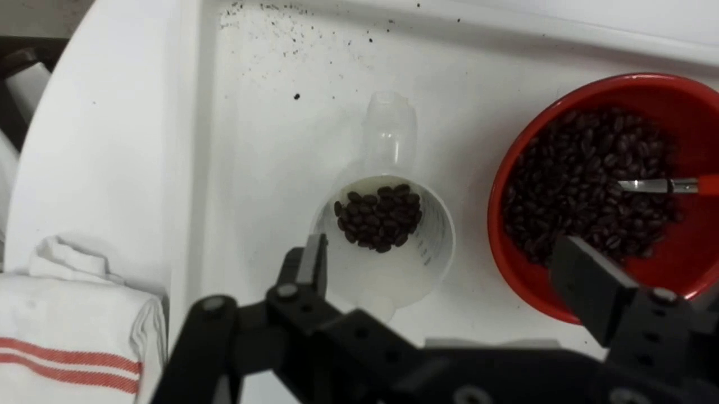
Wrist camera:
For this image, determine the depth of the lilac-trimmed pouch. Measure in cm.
Lilac-trimmed pouch not found.

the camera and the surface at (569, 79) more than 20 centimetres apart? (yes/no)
Yes.

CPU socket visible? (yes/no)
No.

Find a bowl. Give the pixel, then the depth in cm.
(497, 207), 24.8 centimetres

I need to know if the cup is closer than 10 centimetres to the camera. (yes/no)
No.

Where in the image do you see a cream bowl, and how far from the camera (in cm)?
Not in the image.

